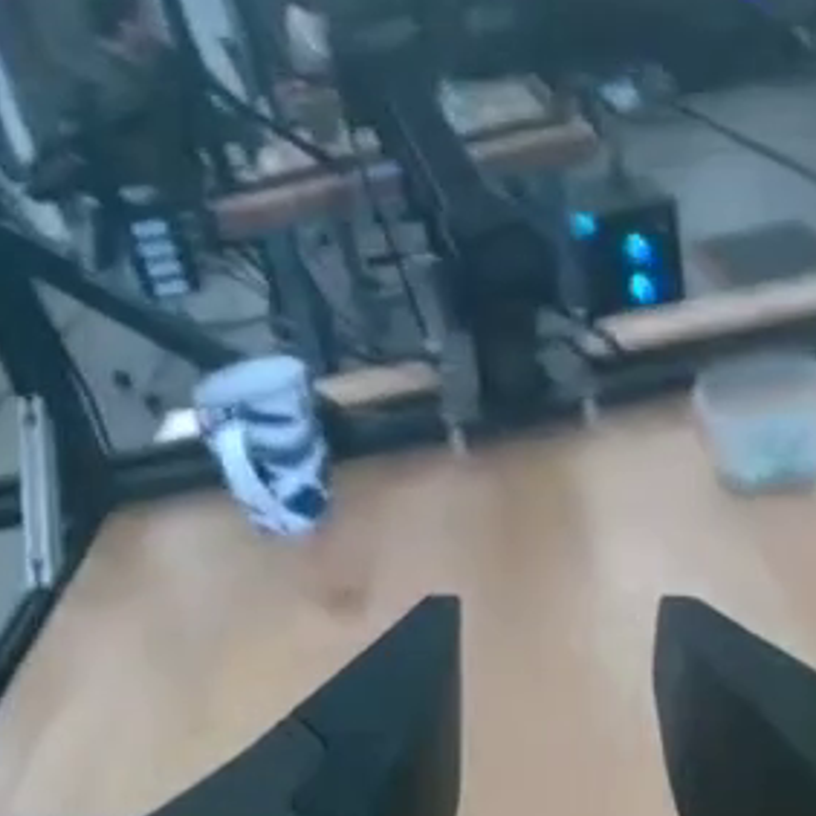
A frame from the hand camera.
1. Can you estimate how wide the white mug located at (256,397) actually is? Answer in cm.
7.4 centimetres
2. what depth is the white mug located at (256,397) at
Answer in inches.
25.2 inches
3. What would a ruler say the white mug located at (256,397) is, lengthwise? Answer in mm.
124 millimetres
